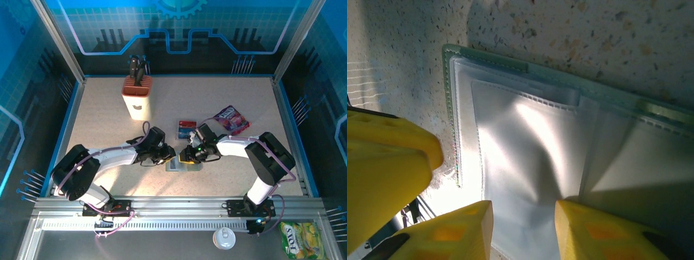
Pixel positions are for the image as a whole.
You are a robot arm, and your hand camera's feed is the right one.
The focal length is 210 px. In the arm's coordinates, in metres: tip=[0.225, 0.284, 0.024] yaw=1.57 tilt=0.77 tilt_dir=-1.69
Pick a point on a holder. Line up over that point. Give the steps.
Holder: at (487, 60)
Going straight down, the gripper lands at: (540, 199)
Gap right in the image: about -0.037 m
Gap up in the image: about 0.062 m
Image right, in the arm's axes = (cos(yaw), sin(yaw)) = (cos(1.57), sin(1.57)) = (0.001, 1.000)
Image up, in the arm's axes = (-sin(yaw), cos(yaw)) = (-1.000, 0.001)
Move = gap right * image right + gap up * image up = -0.037 * (0.001, 1.000) + 0.062 * (-1.000, 0.001) = (-0.062, -0.037) m
New position = tip + move = (0.225, 0.284) + (-0.062, -0.037) = (0.163, 0.247) m
Distance to move = sqrt((-0.062)^2 + (-0.037)^2) = 0.072 m
Lined up before the move (within 0.02 m)? 0.072 >= 0.02, so no
